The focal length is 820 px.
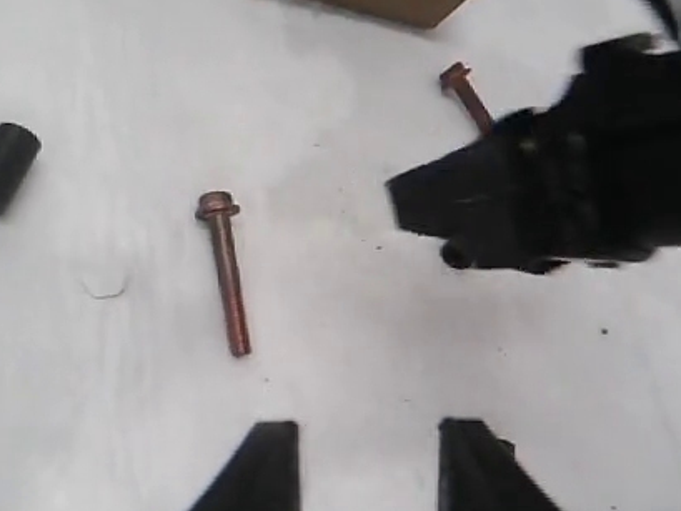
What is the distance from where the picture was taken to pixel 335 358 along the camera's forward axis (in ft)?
1.295

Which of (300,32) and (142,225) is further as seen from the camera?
(300,32)

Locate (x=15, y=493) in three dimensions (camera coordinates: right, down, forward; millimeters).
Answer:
(-117, 86, 301)

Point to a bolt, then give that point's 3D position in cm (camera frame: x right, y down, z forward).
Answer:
(225, 273), at (-5.1, 0.8, 36.6)

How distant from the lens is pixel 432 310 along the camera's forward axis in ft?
1.437

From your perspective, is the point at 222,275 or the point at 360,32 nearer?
the point at 222,275

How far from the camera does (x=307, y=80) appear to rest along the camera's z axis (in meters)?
0.455

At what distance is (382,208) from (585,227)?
19.6cm

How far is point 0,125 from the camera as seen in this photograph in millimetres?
338

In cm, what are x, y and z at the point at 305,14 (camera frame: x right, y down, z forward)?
(-2.0, -13.9, 47.4)

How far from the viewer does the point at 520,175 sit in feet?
0.874

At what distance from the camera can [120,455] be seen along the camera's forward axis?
12.82 inches

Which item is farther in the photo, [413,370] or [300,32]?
[300,32]

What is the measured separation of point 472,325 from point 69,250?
216mm

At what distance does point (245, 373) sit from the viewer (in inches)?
14.44

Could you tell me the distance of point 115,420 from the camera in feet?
1.082

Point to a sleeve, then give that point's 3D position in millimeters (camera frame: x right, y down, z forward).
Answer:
(0, 168), at (-134, -34, 330)

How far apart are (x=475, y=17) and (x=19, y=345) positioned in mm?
377

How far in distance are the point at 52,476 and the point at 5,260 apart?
8.7cm
